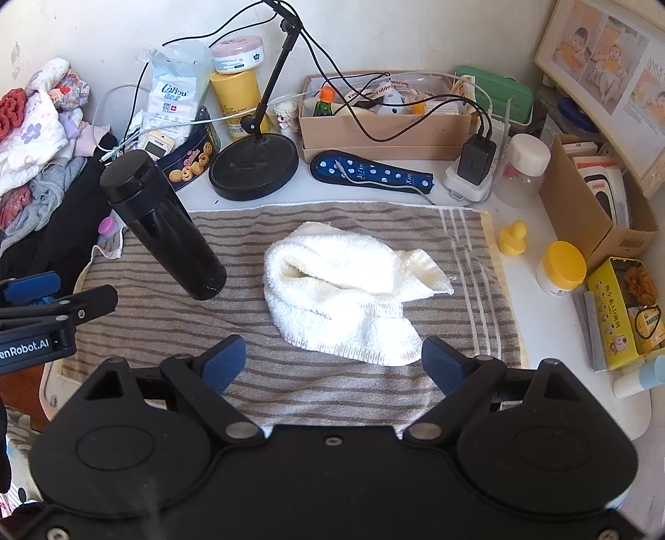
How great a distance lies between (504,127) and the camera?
386 mm

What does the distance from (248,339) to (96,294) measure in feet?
0.704

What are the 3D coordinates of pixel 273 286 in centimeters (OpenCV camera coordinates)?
(-5.9, 1.7, 29.3)

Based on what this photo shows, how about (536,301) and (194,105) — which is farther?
(194,105)

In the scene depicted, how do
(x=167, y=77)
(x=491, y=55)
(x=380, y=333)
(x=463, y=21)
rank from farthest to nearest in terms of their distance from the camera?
(x=491, y=55), (x=463, y=21), (x=167, y=77), (x=380, y=333)

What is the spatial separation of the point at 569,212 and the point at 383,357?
1.078 ft

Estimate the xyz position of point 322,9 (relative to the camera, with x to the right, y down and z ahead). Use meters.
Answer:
(-0.022, -0.459, 0.404)

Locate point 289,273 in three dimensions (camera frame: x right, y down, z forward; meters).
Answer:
(-0.046, 0.005, 0.314)

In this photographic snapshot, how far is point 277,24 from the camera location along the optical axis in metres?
0.426

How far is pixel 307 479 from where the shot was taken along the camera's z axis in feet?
0.144

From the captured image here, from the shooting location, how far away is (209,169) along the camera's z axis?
0.492m

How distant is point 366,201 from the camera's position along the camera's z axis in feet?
1.464

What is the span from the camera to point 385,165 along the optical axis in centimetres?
47.5

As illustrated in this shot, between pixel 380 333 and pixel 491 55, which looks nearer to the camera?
pixel 380 333

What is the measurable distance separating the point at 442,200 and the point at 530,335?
0.234m

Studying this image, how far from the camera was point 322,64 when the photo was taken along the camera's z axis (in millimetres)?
510

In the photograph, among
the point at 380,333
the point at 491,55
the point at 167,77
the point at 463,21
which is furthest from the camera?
the point at 491,55

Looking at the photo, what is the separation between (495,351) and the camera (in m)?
0.312

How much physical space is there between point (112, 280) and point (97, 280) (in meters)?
0.043

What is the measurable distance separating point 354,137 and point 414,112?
0.105 m

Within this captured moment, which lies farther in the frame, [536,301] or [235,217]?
[235,217]

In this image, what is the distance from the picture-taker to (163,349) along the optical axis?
348 millimetres

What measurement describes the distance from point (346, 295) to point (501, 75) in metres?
0.558
